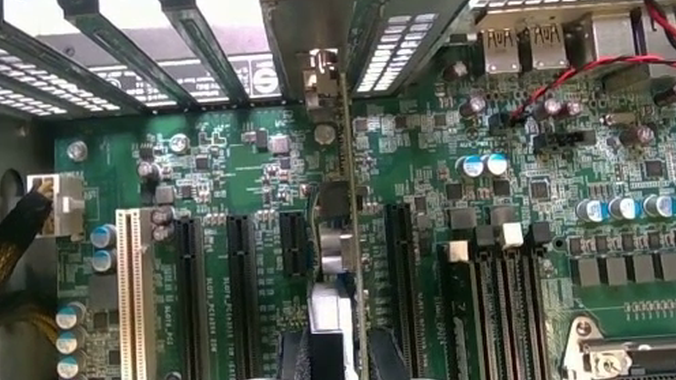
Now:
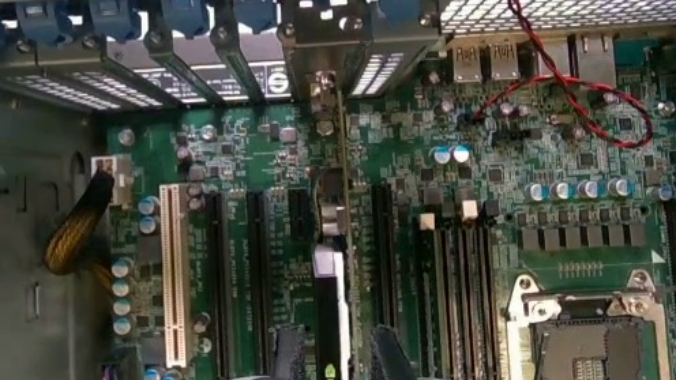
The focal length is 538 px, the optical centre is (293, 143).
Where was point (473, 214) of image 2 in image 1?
[517, 240]
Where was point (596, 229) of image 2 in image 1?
[672, 257]
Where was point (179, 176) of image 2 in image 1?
[142, 198]
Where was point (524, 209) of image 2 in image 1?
[577, 232]
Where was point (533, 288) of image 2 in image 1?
[594, 334]
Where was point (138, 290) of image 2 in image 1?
[91, 345]
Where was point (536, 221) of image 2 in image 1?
[593, 248]
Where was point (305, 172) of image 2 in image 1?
[301, 190]
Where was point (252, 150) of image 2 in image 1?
[234, 164]
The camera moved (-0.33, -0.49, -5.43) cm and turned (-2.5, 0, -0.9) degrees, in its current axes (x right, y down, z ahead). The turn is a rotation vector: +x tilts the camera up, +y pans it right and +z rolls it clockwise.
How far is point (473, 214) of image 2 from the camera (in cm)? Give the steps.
Match in image 1: (517, 240)
Lens distortion: small
With the camera's turn undone = (517, 240) rotated by (2.5, 0, 0.9) degrees = (514, 219)
Shift in x = 514 - 473 = 41 px
Pixels from centre = 514 - 293 = 221 px
Depth = (focal length · move right - pixels from centre · move ahead) / shift = (538 · (-0.33) - 221 · (-5.43)) / 41 = (-177.54 - (-1200.03)) / 41 = 1022.49 / 41 = 24.9 cm
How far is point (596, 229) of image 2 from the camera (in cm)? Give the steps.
Match in image 1: (672, 257)
Lens distortion: small
With the camera's turn undone = (672, 257) rotated by (2.5, 0, 0.9) degrees = (667, 239)
Shift in x = 667 - 596 = 71 px
Pixels from centre = 667 - 293 = 374 px
Depth = (focal length · move right - pixels from centre · move ahead) / shift = (538 · (-0.33) - 374 · (-5.43)) / 71 = (-177.54 - (-2030.82)) / 71 = 1853.28 / 71 = 26.1 cm
